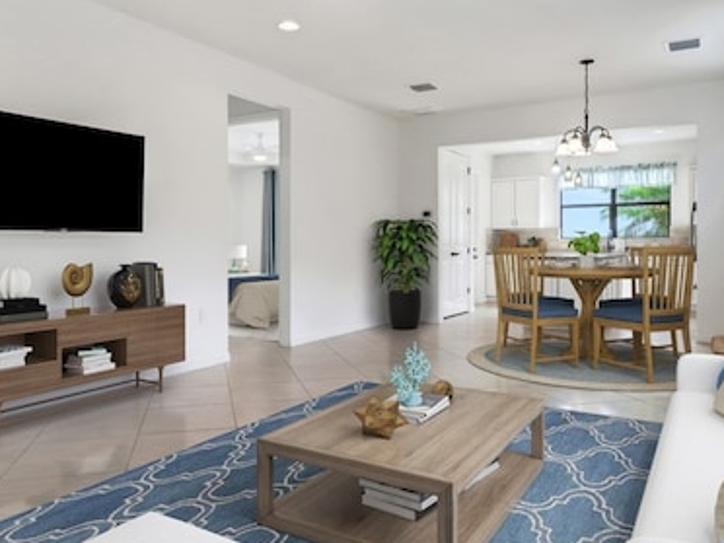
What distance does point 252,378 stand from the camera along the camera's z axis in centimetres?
455

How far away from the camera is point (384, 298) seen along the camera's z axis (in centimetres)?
748

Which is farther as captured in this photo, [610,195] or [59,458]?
[610,195]

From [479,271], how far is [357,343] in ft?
13.5

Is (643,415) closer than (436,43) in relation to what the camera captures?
Yes

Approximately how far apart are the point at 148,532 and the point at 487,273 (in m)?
8.88

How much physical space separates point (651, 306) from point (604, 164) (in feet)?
16.7

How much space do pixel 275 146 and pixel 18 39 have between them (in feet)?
19.0

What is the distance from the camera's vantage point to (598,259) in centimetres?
525

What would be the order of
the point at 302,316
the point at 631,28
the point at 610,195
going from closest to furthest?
the point at 631,28
the point at 302,316
the point at 610,195

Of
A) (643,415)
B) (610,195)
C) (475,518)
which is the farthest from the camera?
(610,195)

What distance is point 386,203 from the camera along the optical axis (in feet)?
24.6

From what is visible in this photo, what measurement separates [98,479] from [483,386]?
2.59m

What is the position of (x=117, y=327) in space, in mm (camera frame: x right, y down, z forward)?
(-1558, 359, 3804)

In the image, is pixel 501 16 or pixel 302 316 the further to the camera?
pixel 302 316

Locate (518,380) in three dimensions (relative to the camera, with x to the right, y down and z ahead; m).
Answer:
(1.16, 0.80, 4.38)

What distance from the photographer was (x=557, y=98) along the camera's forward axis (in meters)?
6.52

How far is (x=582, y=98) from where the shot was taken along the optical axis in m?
6.42

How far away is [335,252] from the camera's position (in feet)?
21.6

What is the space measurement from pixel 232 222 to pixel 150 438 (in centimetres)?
861

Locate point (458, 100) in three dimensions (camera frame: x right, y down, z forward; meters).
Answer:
(1.07, -1.91, 6.60)

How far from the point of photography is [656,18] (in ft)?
13.7

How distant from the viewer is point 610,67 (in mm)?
5316
